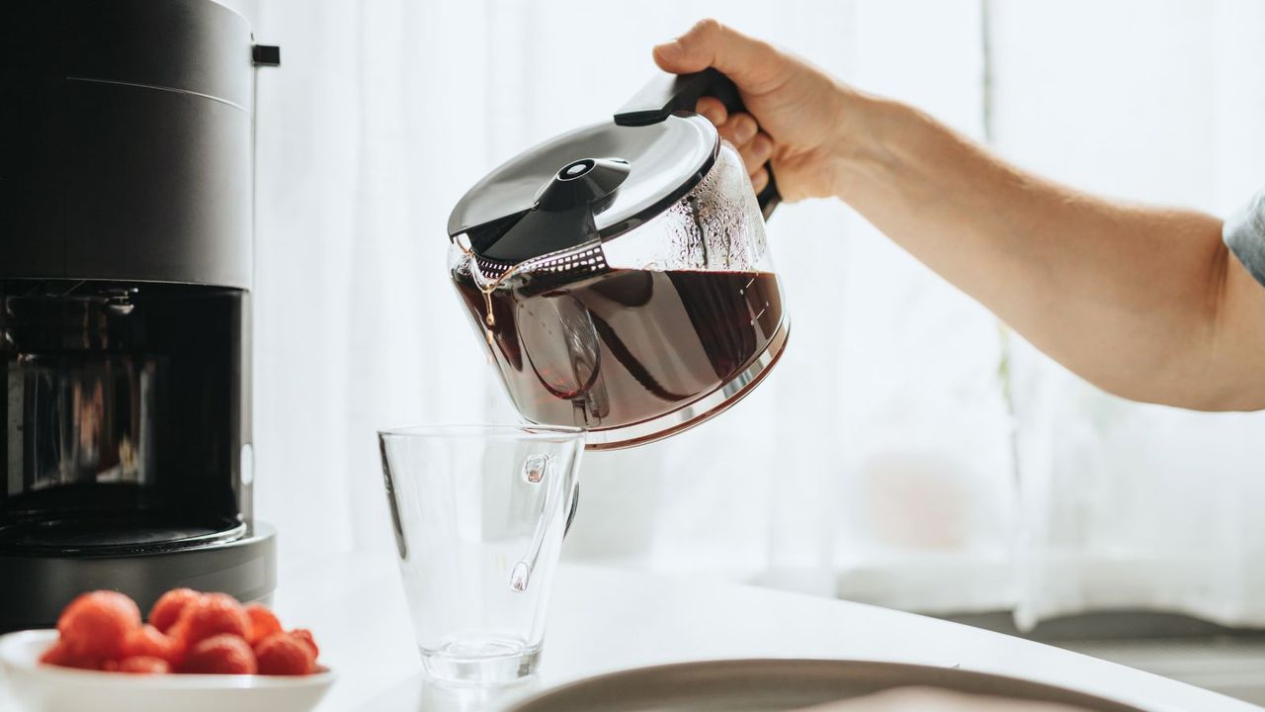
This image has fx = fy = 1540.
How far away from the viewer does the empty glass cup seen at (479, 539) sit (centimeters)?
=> Maybe 65.1 centimeters.
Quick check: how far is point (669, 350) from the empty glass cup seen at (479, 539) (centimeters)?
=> Just about 12.0 centimeters.
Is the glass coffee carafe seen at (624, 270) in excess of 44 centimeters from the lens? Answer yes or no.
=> Yes.
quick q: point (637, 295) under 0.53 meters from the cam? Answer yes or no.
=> No.
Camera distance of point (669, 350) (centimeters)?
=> Estimated at 68.9 centimeters.
